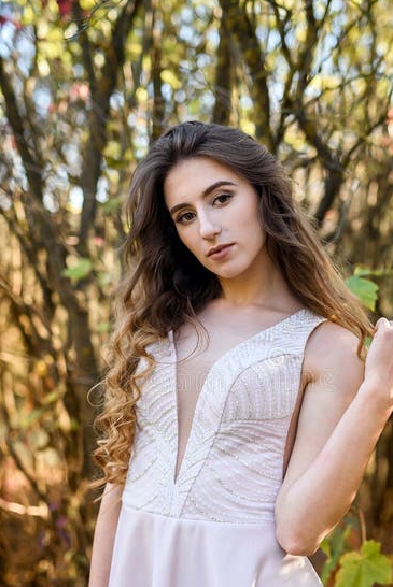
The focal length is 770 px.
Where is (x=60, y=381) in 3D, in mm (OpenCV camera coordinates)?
(-490, 319, 2800)

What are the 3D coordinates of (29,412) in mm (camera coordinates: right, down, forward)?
(-734, 525, 3401)

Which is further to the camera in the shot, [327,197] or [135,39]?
[135,39]

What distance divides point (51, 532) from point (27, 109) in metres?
1.66

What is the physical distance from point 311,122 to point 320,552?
1.29 meters

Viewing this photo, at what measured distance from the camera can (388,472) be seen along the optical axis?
456cm

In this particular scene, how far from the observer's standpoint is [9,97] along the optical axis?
2.60 meters

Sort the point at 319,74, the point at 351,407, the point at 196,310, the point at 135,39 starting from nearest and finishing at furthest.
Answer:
the point at 351,407 → the point at 196,310 → the point at 319,74 → the point at 135,39

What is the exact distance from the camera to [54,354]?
2844 millimetres

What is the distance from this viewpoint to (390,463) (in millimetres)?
4510

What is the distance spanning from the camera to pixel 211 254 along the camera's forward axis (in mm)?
1685

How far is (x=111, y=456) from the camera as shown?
1.79m

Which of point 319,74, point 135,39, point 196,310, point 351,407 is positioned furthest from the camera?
point 135,39

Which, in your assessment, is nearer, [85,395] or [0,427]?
[85,395]

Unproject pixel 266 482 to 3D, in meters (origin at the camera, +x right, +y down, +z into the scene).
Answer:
(0.14, 0.39, 1.56)

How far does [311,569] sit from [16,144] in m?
1.71

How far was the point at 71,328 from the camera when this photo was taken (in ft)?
8.87

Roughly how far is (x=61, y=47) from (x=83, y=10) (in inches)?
13.6

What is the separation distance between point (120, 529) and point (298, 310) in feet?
2.08

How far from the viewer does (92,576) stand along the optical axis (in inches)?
70.7

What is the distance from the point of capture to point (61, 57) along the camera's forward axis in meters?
3.09

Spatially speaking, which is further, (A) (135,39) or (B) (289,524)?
(A) (135,39)

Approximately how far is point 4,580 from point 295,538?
2.40 m
